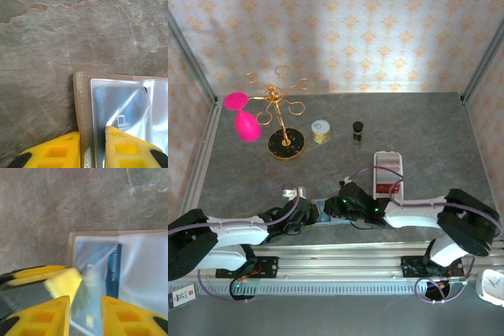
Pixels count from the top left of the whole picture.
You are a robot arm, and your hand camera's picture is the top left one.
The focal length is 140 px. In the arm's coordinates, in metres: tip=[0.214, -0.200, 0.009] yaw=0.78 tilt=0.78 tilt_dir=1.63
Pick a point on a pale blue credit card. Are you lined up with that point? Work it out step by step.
Pale blue credit card: at (122, 105)
Where the gripper would land if lowered straight down: (94, 135)
Error right in the picture ≈ 0.027 m
Error up in the picture ≈ 0.020 m
Picture right, in the arm's axes = (cos(yaw), sin(yaw)) = (cos(0.78), sin(0.78)) = (0.711, 0.703)
Picture up, in the arm's axes = (-sin(yaw), cos(yaw)) = (-0.703, 0.711)
Move = error right × picture right + error up × picture up = 0.027 × (0.711, 0.703) + 0.020 × (-0.703, 0.711) = (0.005, 0.033) m
Target = tip + move = (0.214, -0.200) + (0.005, 0.033) = (0.219, -0.167) m
Length of the move = √(0.005² + 0.033²) = 0.033 m
Lined up (within 0.02 m)? 0.033 ≥ 0.02, so no
